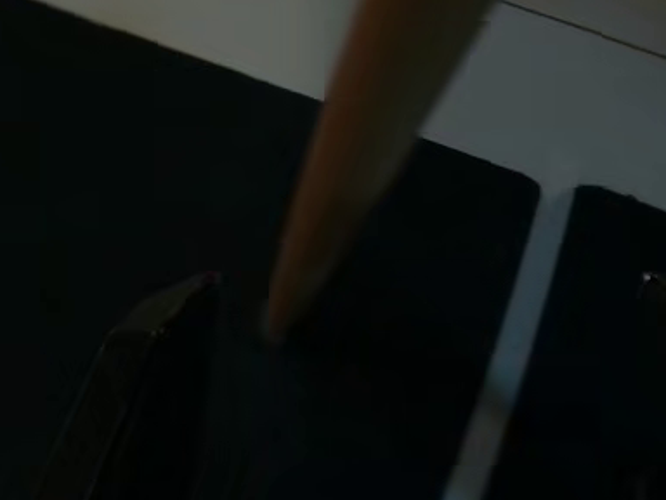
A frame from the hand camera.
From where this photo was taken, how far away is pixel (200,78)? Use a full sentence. The camera sees pixel (200,78) at a depth of 23.4 inches.
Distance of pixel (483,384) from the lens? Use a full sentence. The distance between the lens and pixel (483,384) is 21.8 inches.
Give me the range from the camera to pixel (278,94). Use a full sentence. In camera coordinates, pixel (278,94) has a depth of 23.4 inches.
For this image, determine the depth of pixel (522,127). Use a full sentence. The depth at pixel (522,127) is 23.6 inches.
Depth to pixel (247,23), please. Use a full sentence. In camera coordinates, pixel (247,23) has a depth of 24.0 inches.
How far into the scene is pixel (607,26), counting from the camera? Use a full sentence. The distance between the lens and pixel (607,26) is 24.8 inches.
